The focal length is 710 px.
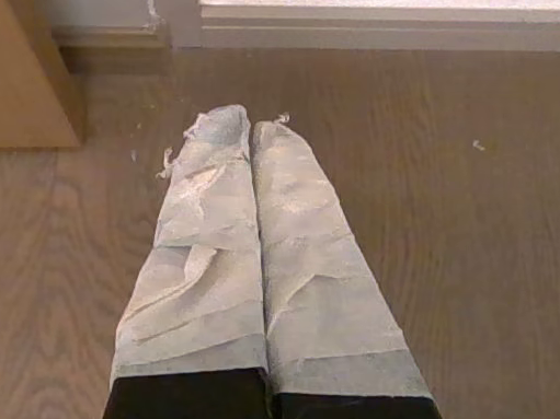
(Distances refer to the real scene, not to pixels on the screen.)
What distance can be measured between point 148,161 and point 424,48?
0.345 m

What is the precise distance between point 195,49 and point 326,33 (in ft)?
0.493

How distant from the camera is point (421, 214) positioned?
78.3 centimetres

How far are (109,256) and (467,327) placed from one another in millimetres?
369

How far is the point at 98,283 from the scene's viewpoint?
724mm

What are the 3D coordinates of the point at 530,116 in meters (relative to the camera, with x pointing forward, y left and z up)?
(0.830, -0.273, 0.105)

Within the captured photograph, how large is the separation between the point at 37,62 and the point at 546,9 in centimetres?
54.2

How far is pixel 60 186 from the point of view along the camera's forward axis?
0.752m

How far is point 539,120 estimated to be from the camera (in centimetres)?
82.9

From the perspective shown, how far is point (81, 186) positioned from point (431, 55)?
42.6cm

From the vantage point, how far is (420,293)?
2.484ft

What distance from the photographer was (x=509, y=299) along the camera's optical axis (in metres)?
0.765

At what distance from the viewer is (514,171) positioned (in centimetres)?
80.8

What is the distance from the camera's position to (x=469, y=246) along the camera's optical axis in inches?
30.61

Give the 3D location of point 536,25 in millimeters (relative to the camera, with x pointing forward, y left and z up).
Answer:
(818, -277, 204)

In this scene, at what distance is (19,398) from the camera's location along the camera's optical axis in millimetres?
684

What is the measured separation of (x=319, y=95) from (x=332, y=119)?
33 millimetres

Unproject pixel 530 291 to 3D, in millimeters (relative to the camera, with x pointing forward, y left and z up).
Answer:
(769, -248, -81)
